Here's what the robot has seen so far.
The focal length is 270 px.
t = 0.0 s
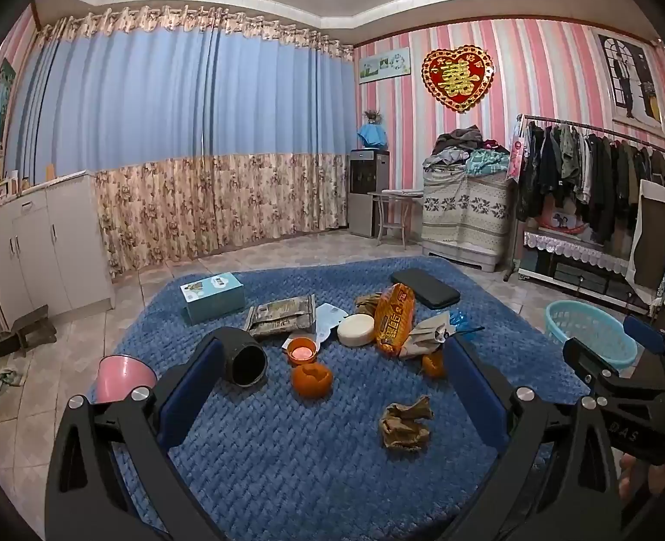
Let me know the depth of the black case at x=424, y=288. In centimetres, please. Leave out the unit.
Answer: 52.0
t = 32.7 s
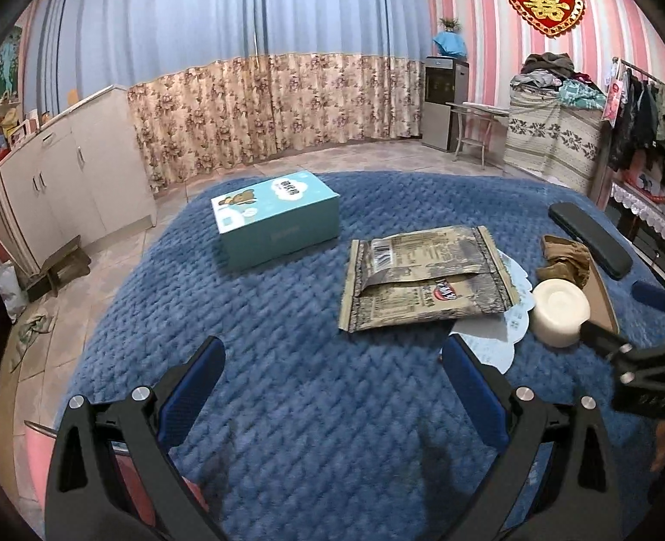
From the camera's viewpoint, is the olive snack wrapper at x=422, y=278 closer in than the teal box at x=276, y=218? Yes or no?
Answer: yes
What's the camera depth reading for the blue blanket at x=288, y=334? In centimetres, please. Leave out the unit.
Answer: 17.5
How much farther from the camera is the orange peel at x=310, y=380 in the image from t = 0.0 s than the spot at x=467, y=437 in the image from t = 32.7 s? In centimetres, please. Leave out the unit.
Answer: 16.8
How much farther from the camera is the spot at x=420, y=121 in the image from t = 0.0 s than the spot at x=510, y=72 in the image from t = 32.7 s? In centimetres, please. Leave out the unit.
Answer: 99.7
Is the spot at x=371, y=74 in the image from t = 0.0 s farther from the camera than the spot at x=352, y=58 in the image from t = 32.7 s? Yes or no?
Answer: yes
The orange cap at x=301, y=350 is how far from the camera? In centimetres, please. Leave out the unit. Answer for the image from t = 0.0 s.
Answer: 35.8
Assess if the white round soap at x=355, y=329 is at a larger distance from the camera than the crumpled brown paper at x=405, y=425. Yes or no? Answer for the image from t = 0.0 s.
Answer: yes
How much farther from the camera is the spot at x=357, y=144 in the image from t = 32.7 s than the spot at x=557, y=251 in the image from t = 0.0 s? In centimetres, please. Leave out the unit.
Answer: 91.8
